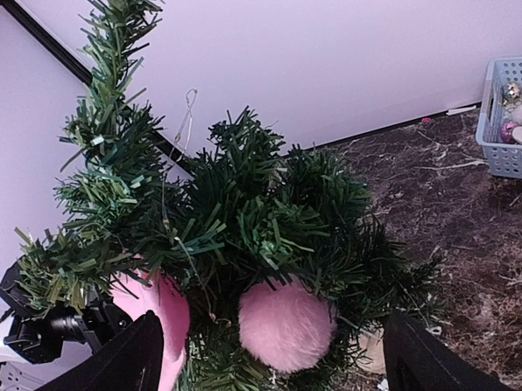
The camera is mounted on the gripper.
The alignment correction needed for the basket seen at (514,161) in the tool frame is 33.5 centimetres to the right and 2.6 centimetres down.
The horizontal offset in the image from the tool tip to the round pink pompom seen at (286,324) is 0.6 centimetres to the right.
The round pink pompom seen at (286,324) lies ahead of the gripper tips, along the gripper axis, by 2.7 centimetres.
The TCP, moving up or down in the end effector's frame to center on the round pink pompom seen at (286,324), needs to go 3.1 centimetres down.
